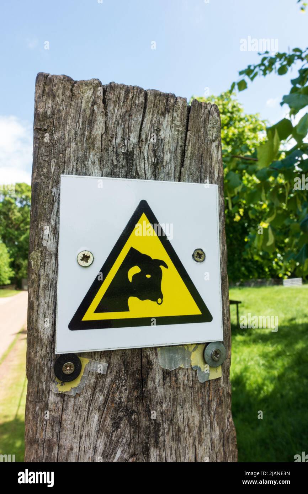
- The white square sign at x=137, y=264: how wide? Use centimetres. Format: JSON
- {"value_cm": 10.1}
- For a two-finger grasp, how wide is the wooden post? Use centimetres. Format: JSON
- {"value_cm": 12.1}
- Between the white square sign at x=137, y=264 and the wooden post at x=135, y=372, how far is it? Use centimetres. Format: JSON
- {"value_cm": 6.7}
